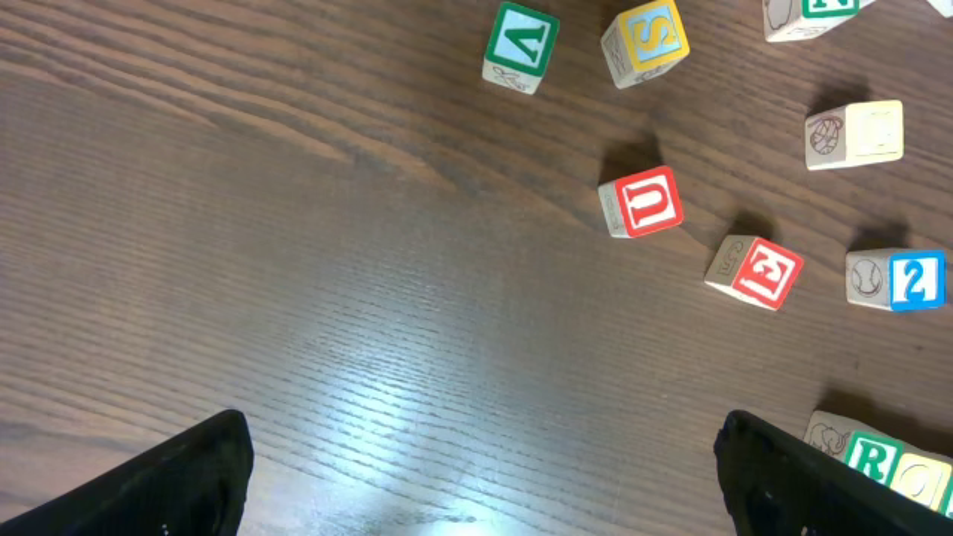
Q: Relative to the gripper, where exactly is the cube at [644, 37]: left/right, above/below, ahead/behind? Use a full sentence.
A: Getting the fingertips onto the cube at [644, 37] requires moving 3.2 inches to the right, 2.8 inches up and 7.5 inches forward.
